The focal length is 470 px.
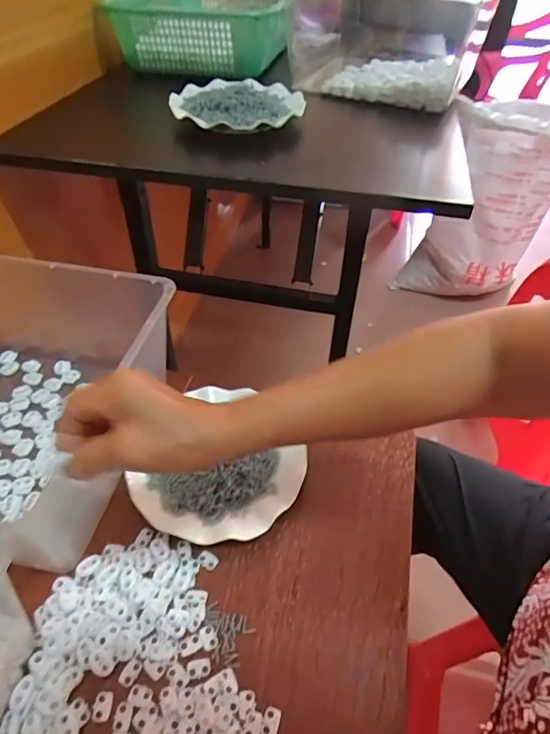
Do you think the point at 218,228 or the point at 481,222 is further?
the point at 218,228

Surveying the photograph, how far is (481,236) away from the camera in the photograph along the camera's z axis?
140.6 cm

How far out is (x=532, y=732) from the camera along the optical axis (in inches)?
11.28

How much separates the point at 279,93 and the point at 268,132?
11.6 cm

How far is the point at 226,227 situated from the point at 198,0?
0.83 meters

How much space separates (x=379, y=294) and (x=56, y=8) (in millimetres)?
1364

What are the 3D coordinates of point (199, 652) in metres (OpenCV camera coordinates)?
(-0.063, 0.238, 0.391)

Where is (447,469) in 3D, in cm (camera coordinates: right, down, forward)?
(20.8, 12.4, 56.6)

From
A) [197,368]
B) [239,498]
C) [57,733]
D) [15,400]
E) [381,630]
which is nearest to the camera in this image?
[57,733]

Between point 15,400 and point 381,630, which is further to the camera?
point 15,400

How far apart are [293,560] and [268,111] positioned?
0.57 m

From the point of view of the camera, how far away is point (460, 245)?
1448 millimetres

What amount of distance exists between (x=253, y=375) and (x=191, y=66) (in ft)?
3.46

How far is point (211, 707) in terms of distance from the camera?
0.36 m

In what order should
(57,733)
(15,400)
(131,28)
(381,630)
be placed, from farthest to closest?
1. (131,28)
2. (15,400)
3. (381,630)
4. (57,733)

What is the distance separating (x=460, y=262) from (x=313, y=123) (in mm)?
958

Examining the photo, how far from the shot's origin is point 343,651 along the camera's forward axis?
39.6 centimetres

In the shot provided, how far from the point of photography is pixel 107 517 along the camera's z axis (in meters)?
0.48

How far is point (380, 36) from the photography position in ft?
2.87

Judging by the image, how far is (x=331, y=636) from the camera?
1.318 ft

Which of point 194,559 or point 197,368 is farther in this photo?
point 197,368

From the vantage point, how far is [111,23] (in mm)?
796

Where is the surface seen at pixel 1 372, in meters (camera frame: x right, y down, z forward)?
(-0.355, 0.007, 0.609)
